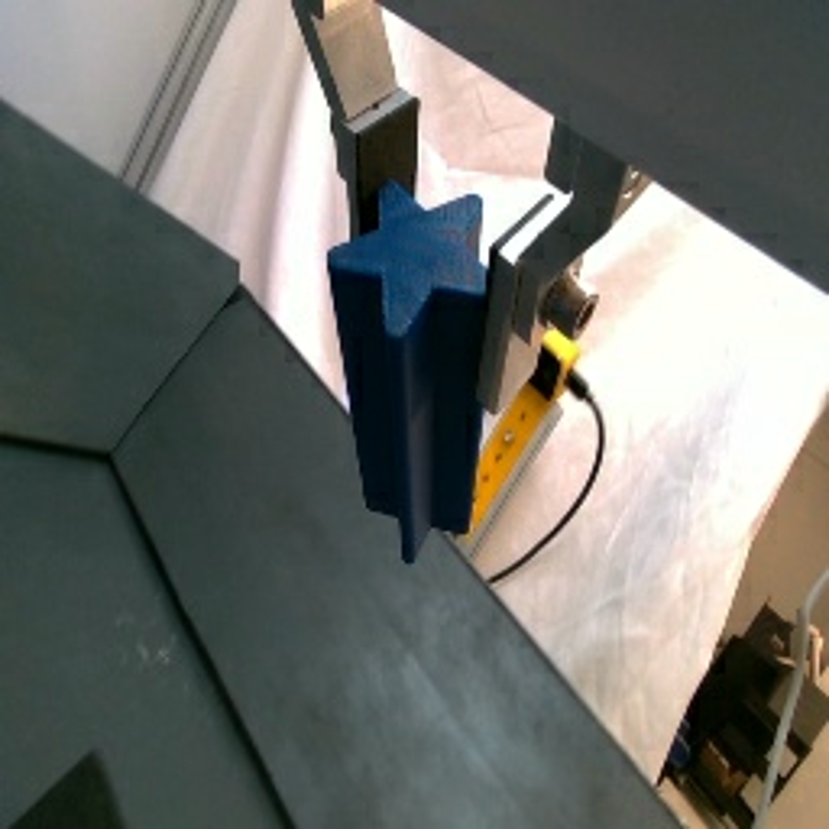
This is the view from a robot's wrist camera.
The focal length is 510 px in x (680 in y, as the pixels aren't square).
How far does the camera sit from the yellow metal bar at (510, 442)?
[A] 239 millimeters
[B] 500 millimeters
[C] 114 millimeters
B

